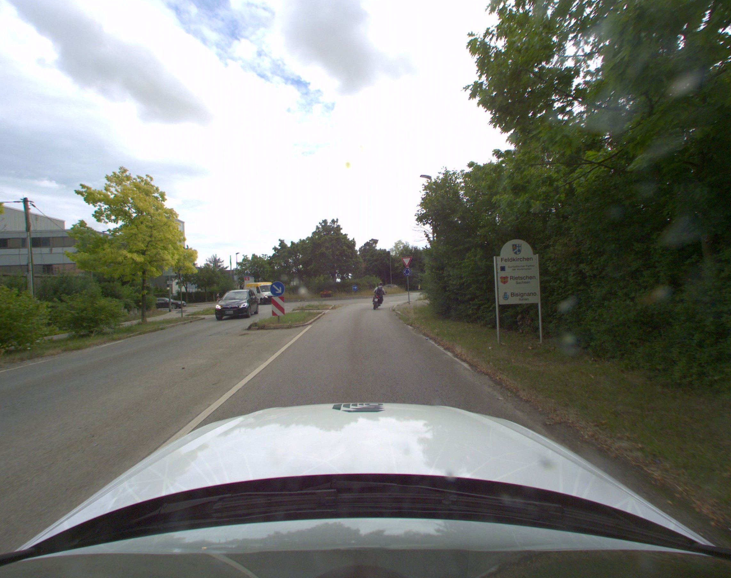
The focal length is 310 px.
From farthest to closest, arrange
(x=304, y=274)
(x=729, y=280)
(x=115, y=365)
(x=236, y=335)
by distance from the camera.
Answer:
(x=304, y=274) > (x=236, y=335) > (x=115, y=365) > (x=729, y=280)

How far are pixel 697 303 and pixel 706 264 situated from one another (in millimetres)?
610

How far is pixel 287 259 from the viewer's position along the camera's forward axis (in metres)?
40.0

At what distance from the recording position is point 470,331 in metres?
9.71

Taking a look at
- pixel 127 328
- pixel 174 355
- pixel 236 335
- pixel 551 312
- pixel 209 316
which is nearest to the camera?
pixel 174 355

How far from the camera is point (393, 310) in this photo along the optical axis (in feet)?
59.9

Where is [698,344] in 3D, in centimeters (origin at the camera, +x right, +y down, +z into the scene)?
(443, 73, 433)

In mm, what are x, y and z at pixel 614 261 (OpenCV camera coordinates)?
(4832, -540, 6243)

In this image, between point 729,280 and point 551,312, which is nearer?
point 729,280

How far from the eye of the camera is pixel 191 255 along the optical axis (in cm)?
1675

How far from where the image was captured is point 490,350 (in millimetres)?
7064

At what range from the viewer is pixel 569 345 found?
7.42m

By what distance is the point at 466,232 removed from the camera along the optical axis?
11221 mm

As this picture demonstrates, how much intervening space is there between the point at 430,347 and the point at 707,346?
4.56 meters

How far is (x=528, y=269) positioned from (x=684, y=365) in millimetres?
3768

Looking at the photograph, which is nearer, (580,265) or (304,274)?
(580,265)

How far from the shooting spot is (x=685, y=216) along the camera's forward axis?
13.8 feet

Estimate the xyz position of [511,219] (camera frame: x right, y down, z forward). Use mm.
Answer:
(4882, -2306, 10620)

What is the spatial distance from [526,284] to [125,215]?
53.7ft

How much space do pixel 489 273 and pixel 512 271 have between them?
55.2 inches

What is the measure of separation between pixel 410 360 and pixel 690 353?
4062 mm

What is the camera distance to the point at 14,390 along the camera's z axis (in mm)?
5118

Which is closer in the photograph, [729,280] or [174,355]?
[729,280]
